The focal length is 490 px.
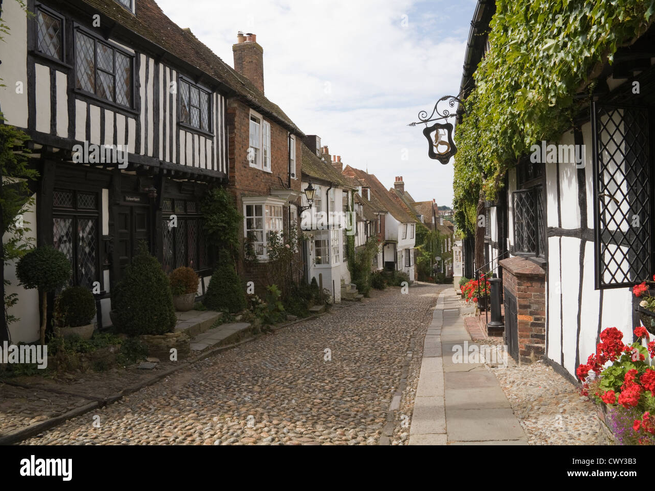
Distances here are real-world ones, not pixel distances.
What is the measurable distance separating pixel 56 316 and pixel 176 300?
3.76 m

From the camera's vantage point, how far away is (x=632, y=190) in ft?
13.3

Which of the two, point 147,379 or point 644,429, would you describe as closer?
point 644,429

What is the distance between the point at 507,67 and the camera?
5.49 meters

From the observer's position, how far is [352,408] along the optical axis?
6.04 meters

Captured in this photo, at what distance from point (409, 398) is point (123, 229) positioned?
260 inches

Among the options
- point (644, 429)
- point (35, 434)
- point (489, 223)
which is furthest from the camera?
point (489, 223)

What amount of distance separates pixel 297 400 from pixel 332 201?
1877 cm

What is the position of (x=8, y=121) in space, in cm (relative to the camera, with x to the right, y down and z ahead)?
(-415, -162, 643)

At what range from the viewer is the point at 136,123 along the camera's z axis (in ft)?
30.6

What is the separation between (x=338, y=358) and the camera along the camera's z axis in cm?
902

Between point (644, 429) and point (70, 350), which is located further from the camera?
point (70, 350)

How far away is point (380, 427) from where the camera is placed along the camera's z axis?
5339mm

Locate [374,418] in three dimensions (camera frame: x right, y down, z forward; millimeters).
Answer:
(539, 1979, 5628)

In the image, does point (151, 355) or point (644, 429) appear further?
point (151, 355)

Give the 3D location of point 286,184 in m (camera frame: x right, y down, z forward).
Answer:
(-1.40, -2.09, 16.75)

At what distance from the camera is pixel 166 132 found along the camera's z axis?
10317 mm

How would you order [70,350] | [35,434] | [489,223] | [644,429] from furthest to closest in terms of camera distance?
[489,223] → [70,350] → [35,434] → [644,429]

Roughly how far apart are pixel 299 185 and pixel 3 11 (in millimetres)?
12348

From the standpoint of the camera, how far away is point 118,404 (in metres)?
5.97

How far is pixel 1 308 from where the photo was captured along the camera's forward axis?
6.25 meters

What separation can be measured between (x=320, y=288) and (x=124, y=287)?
9729 millimetres

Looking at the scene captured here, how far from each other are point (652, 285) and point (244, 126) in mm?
11575
